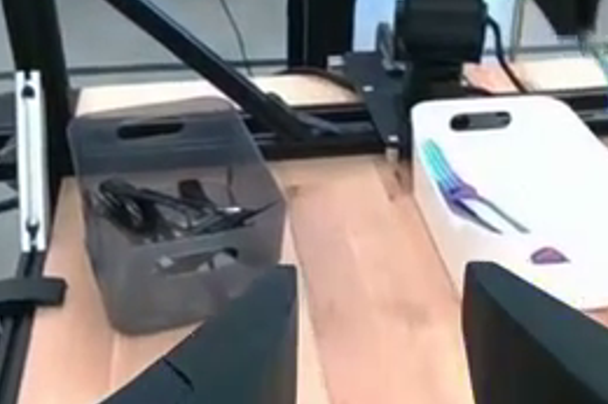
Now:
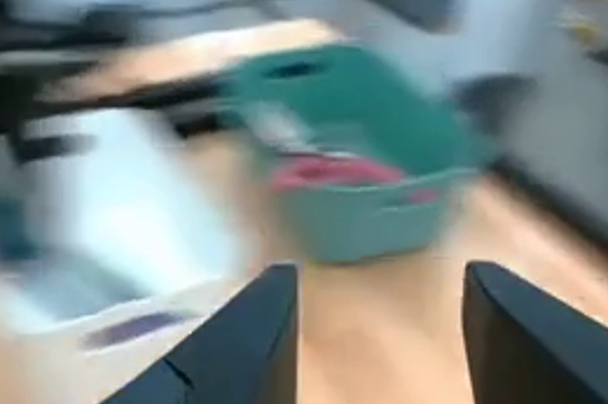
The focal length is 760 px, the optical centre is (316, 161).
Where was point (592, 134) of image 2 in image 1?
out of view
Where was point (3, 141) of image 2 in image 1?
moved
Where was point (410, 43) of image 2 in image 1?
out of view
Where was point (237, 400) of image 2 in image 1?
on the gripper
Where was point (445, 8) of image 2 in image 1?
out of view
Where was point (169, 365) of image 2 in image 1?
on the gripper
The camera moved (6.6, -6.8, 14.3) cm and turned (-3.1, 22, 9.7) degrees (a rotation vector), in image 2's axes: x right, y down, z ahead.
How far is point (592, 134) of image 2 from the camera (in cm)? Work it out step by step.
Match in image 1: out of view, so can't triangulate
Depth by eye ≈ 241.8 cm
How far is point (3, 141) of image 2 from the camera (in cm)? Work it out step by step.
Match in image 1: it moved, so can't triangulate
Depth by eye ≈ 32.6 cm
